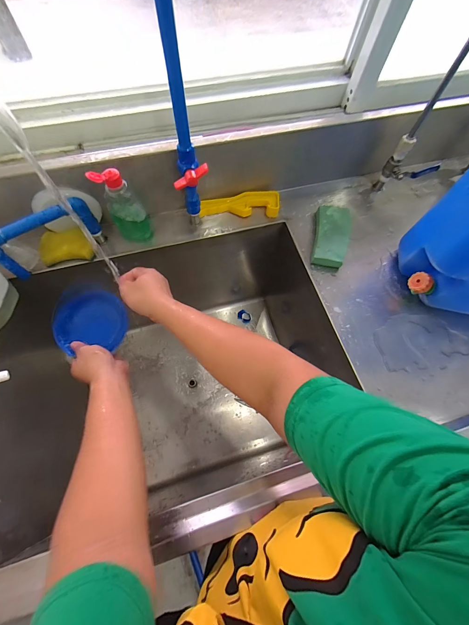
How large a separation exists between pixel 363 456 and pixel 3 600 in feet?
1.61

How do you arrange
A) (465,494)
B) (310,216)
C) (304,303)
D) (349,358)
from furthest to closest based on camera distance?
(304,303) → (310,216) → (349,358) → (465,494)

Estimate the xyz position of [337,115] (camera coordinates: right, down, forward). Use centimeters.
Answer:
(21.6, -41.1, 57.4)

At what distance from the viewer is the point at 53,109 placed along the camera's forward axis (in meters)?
0.50

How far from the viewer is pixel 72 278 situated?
68.3cm

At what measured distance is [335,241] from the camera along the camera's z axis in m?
0.57

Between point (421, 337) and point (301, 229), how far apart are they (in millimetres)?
325

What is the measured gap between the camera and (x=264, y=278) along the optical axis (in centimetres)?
95.8

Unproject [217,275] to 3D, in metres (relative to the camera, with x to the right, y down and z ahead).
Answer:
(-0.056, -0.126, 0.938)

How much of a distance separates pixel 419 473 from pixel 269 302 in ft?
2.61

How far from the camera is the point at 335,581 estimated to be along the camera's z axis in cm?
18.8

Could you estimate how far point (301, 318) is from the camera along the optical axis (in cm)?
84.0

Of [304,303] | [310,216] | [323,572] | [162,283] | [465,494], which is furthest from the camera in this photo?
[304,303]

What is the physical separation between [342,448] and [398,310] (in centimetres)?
43.3

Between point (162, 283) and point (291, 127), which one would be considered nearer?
point (162, 283)

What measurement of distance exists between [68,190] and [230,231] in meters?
0.33

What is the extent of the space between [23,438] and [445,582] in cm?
67.6

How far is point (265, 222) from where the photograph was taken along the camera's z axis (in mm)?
636

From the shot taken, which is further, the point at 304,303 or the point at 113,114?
the point at 304,303

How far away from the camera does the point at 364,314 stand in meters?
0.55

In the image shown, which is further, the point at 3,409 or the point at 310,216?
the point at 310,216

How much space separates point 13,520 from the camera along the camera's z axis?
44.5 cm

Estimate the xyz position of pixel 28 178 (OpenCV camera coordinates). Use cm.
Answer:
(-35.1, -22.9, 47.4)
